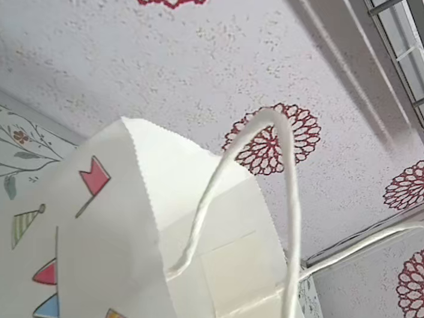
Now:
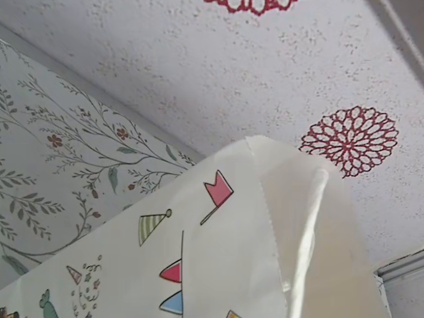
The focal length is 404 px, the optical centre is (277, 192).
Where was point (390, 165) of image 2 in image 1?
[314, 161]
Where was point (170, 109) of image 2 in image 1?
[76, 107]
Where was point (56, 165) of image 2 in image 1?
out of view
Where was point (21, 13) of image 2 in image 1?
out of view
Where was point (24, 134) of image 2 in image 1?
out of view
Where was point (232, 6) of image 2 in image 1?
out of view
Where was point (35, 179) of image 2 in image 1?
out of view
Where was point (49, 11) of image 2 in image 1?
out of view
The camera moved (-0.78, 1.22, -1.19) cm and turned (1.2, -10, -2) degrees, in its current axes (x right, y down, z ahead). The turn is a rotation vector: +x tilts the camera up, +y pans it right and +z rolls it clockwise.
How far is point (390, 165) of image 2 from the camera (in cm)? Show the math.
Match in image 1: (314, 161)
Lens distortion: small
Without the rotation = (314, 161) rotated by (-1.2, 10, 2) degrees = (388, 171)
Parallax in y = 171 - 165 = 6 px, too small to triangulate
Depth ≈ 75.6 cm
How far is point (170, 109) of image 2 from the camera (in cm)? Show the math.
Match in image 1: (76, 107)
Lens distortion: small, but non-square pixels can throw off triangulation
Depth ≈ 59.1 cm
